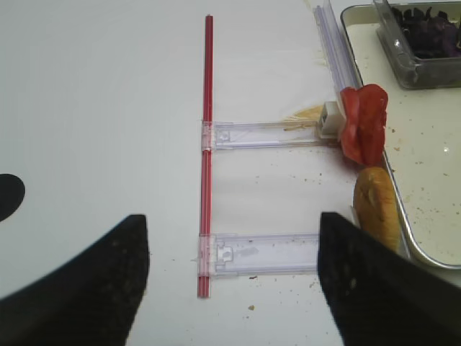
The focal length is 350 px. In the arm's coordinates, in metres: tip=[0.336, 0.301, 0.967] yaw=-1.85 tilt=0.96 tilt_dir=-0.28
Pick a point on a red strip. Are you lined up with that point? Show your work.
Red strip: at (205, 203)
Where the gripper would land if it went straight down: (229, 331)
Gap right in the picture ≈ -0.024 m
Gap up in the picture ≈ 0.118 m
Picture right, in the arm's axes = (cos(yaw), sin(yaw)) = (cos(-1.85), sin(-1.85)) = (-0.276, -0.961)
Picture up, in the arm's axes = (-sin(yaw), cos(yaw)) = (0.961, -0.276)
Move = gap right × picture right + gap up × picture up = -0.024 × (-0.276, -0.961) + 0.118 × (0.961, -0.276) = (0.120, -0.010) m
Target = tip + move = (0.336, 0.301) + (0.120, -0.010) = (0.456, 0.291) m
Length of the move = √(0.120² + (-0.010)²) = 0.120 m
Lined up (within 0.02 m)? 0.120 ≥ 0.02, so no
